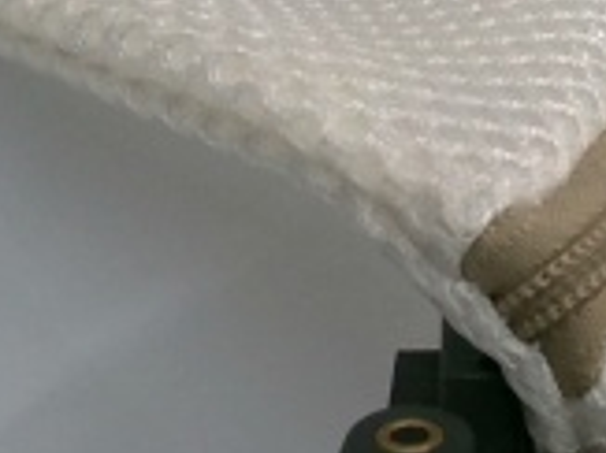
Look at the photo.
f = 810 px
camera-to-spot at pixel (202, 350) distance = 12.6 centimetres
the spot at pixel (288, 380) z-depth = 12.6 centimetres
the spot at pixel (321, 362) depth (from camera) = 12.1 centimetres
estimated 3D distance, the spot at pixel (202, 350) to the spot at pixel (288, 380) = 1.3 centimetres
